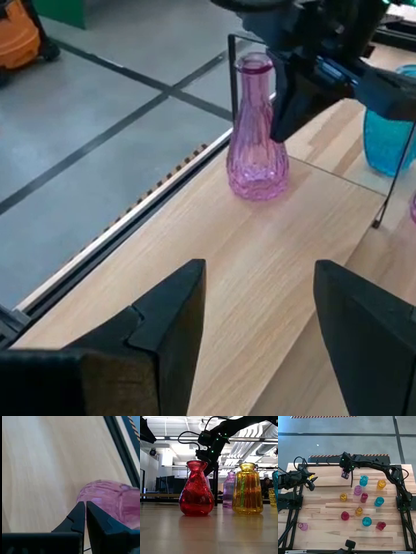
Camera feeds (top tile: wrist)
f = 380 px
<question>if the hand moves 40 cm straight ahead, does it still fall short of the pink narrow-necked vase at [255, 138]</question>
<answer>No</answer>
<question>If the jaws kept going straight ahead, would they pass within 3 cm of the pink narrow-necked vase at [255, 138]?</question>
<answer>Yes</answer>
